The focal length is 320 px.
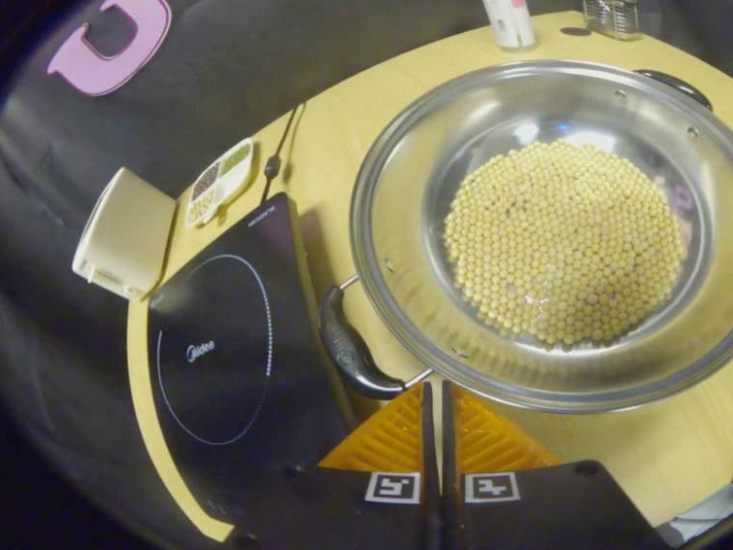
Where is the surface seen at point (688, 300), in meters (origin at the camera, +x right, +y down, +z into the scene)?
(0.202, 0.024, 0.117)

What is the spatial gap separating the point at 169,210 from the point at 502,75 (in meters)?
0.611

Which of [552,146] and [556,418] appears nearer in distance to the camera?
[556,418]

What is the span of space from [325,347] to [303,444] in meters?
0.079

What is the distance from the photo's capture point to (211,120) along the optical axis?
0.466 metres

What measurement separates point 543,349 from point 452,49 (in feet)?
1.725

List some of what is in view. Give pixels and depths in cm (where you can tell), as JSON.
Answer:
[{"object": "white bottle", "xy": [505, 4]}, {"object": "black induction cooktop", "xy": [218, 348], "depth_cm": 24.6}, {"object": "wide steel pot", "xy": [394, 191], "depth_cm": 21.5}, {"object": "wire basket", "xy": [612, 13]}]

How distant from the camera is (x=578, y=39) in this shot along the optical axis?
0.263 metres

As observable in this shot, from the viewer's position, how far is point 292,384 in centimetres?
19.7

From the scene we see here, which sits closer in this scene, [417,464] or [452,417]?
[417,464]

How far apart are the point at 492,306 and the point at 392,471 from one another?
0.150 meters

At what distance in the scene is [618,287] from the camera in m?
0.155

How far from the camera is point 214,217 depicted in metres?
0.444

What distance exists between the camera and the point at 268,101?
46.8cm

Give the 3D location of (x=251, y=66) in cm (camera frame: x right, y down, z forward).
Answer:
(-22.5, -38.9, 39.2)

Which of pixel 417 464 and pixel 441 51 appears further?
pixel 441 51

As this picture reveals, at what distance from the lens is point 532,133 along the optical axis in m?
0.213

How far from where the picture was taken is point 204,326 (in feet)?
0.880
